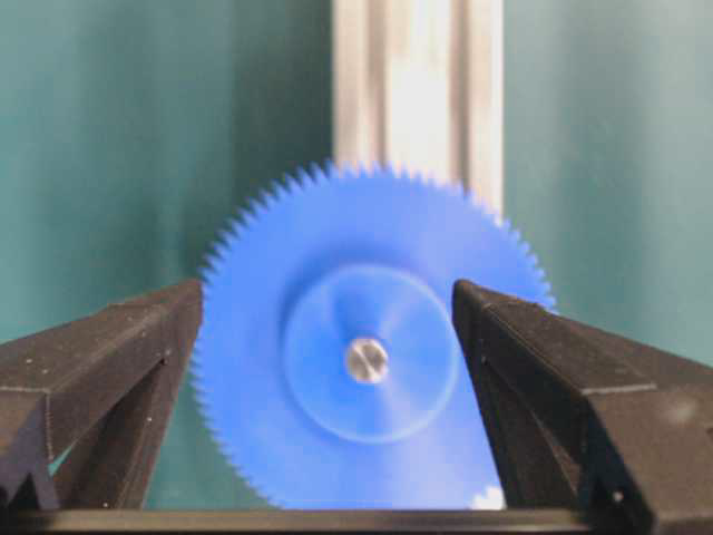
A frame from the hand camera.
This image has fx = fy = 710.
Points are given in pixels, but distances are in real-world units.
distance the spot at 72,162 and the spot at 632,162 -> 19.8cm
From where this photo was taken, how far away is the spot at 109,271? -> Its depth is about 25.8cm.
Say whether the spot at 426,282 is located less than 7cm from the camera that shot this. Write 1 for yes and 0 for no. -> 0
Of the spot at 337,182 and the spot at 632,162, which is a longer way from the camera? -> The spot at 632,162 is deeper.
